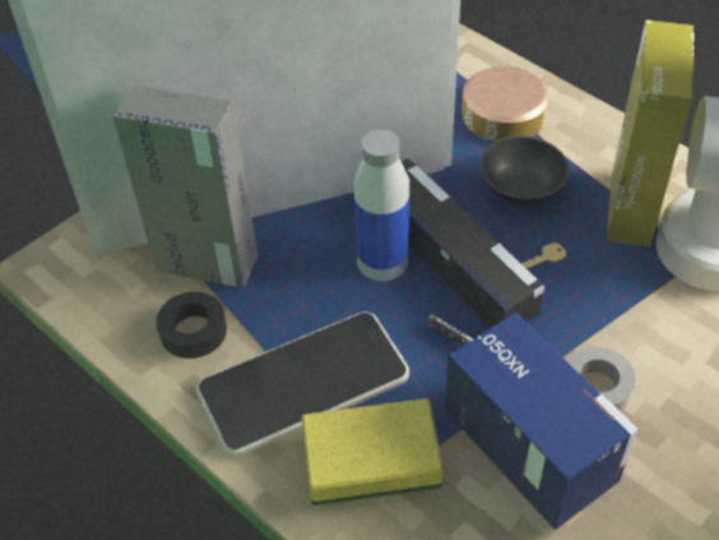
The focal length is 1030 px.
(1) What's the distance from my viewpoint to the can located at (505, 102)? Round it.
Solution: 101 centimetres from the camera.
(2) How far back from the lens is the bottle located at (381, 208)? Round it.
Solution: The camera is 84 centimetres from the bottle located at (381, 208).
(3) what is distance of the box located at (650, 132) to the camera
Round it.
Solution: That's 83 centimetres.
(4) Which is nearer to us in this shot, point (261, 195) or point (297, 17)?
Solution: That would be point (297, 17).
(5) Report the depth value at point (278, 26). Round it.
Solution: I'd estimate 81 centimetres.
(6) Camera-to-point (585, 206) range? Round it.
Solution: 96 centimetres or so.
